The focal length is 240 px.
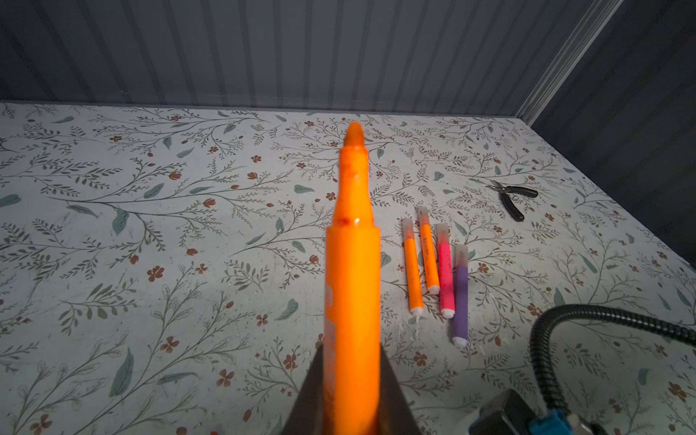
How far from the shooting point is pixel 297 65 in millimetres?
500

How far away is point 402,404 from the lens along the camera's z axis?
0.202 feet

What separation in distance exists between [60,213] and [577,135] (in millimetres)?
1008

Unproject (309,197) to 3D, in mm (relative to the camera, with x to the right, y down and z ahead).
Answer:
(-60, -29, 377)

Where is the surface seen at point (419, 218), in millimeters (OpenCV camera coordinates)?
(109, 2, 376)

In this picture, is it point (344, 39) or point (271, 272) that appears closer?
point (271, 272)

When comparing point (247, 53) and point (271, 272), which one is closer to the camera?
point (271, 272)

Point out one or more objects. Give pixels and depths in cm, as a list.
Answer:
- orange pen (352,264): 5.9 cm

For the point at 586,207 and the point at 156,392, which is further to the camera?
the point at 586,207

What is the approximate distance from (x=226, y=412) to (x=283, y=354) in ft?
0.196

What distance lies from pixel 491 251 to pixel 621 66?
1.809ft

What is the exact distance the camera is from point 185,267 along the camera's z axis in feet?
0.911

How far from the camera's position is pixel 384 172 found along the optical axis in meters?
0.444

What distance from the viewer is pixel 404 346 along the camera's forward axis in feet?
0.869

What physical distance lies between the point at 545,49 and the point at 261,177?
2.440ft

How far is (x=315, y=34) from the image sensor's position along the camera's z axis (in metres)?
0.469

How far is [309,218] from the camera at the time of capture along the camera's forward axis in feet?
1.153

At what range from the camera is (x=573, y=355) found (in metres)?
0.291
